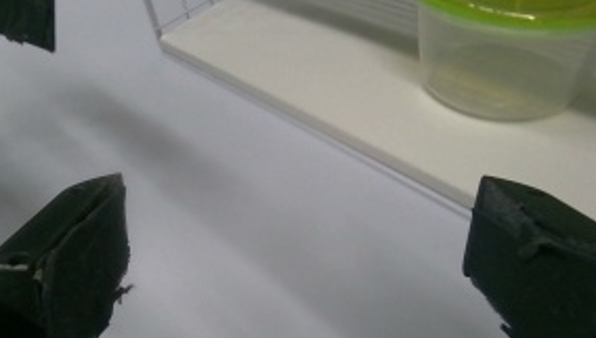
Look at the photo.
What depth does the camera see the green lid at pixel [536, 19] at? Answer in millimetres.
191
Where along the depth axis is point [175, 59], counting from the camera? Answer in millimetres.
330
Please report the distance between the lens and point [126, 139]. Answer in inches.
10.7
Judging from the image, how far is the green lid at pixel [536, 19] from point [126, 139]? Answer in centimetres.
21.8
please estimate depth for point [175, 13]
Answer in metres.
0.374
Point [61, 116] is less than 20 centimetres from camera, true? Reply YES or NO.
NO
